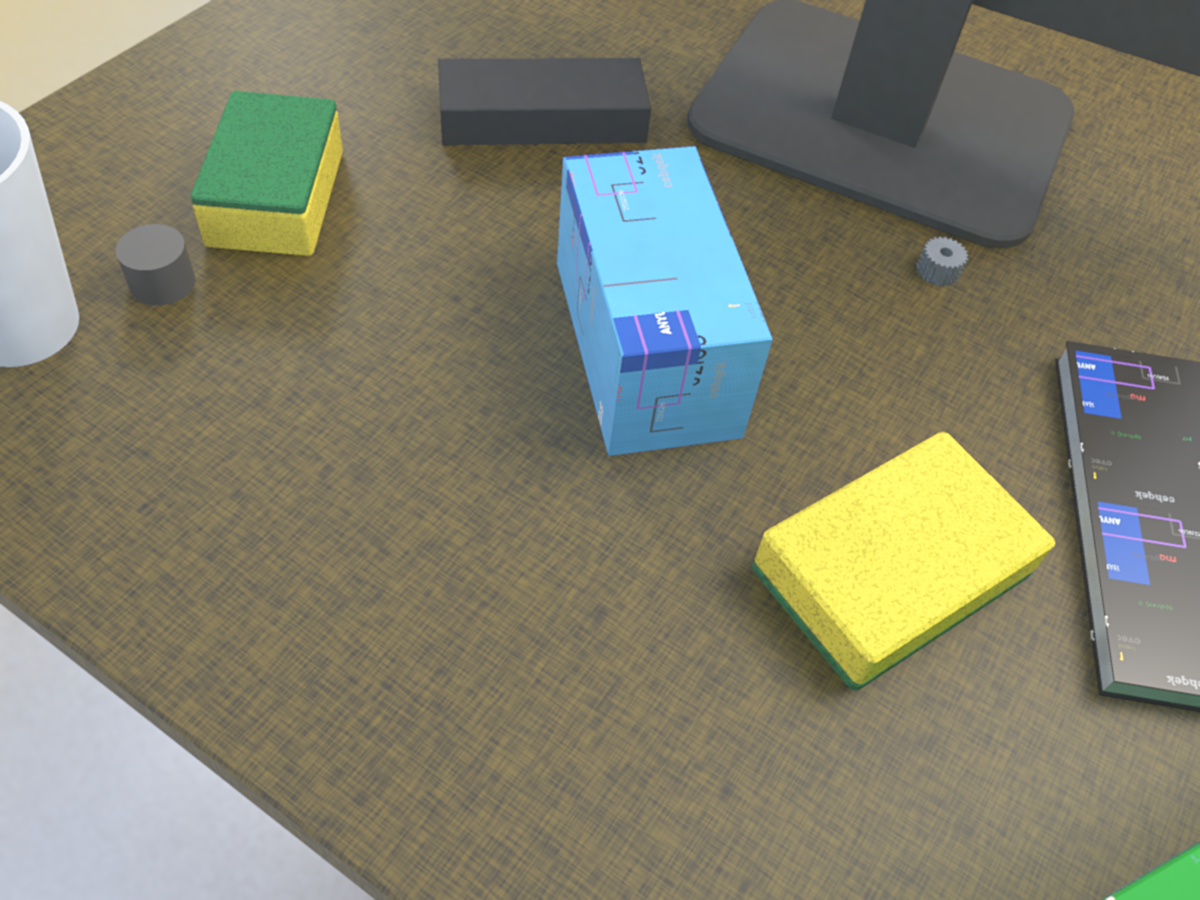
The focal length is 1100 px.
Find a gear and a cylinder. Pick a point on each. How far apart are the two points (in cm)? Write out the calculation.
Gear: at (942, 261), depth ~ 61.3 cm
Cylinder: at (155, 264), depth ~ 55.3 cm
Difference across the image ~ 41.3 cm
Depth difference = 61.3 - 55.3 = 6.0 cm
Total distance = sqrt(difference across the image**2 + depth difference**2) = sqrt(41.3**2 + 6.0**2) = 41.7 cm
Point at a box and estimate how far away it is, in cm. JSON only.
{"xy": [658, 300], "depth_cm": 49.6}
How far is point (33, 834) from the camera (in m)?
1.105
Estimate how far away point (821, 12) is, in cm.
75.8
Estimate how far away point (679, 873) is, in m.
0.423
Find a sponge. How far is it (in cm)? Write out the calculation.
Pixel: (268, 173)
Edges: (202, 166), (333, 178)
Apparent size = sqrt((333 - 202)**2 + (178 - 166)**2) = 132 px
Physical size ~ 7.0 cm
Depth = focal length * physical size / apparent size = 1100 * 7.0 / 132 = 58.3 cm
